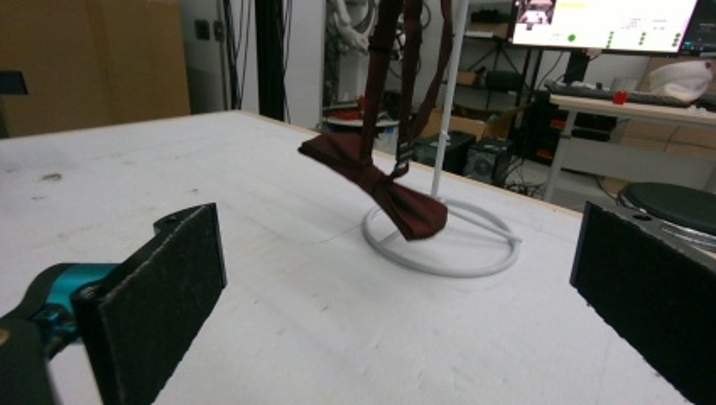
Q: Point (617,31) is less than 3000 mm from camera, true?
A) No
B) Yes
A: B) Yes
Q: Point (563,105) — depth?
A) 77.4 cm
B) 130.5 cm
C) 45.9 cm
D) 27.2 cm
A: B) 130.5 cm
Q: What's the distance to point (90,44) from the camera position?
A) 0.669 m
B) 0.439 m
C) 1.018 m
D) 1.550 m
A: D) 1.550 m
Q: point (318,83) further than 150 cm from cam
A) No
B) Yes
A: B) Yes
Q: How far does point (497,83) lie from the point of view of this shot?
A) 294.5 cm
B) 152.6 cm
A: A) 294.5 cm
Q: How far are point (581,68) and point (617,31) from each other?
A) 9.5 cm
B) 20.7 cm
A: B) 20.7 cm
